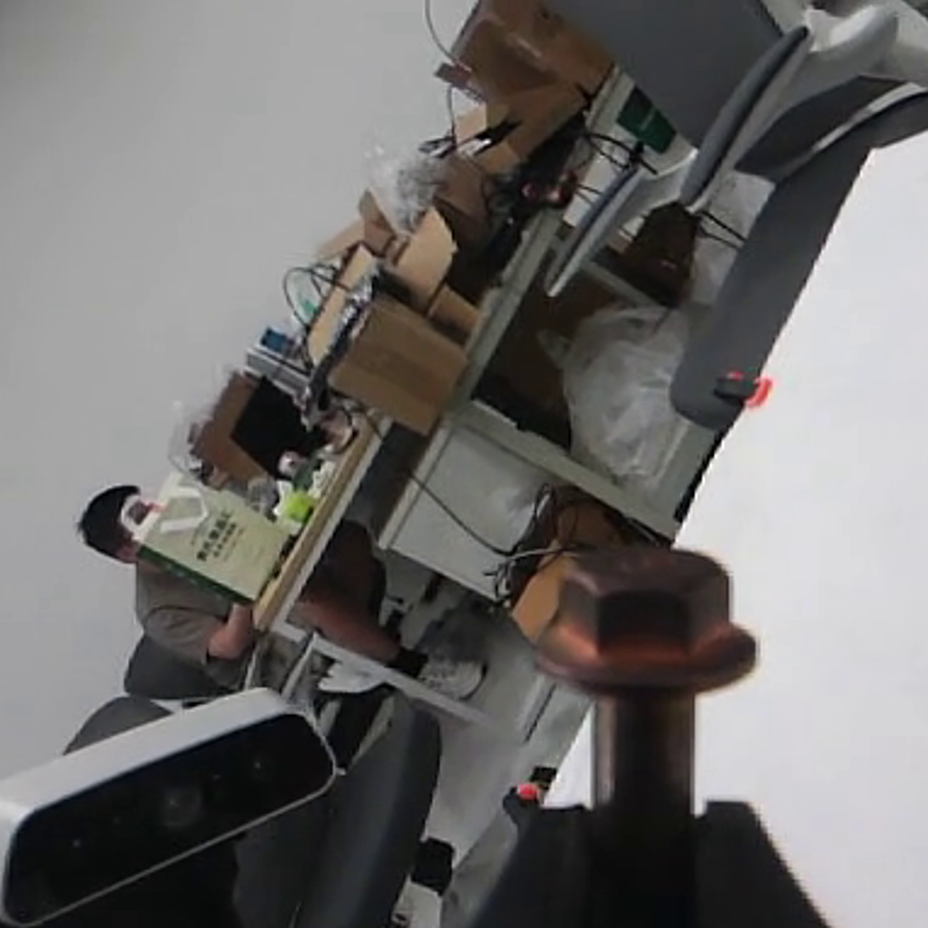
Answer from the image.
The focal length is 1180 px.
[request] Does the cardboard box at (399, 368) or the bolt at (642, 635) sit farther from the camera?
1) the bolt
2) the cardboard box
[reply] 2) the cardboard box
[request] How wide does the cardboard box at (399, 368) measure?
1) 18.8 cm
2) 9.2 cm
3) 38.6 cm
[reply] 1) 18.8 cm
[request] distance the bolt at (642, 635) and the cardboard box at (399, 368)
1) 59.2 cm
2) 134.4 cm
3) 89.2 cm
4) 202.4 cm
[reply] 4) 202.4 cm
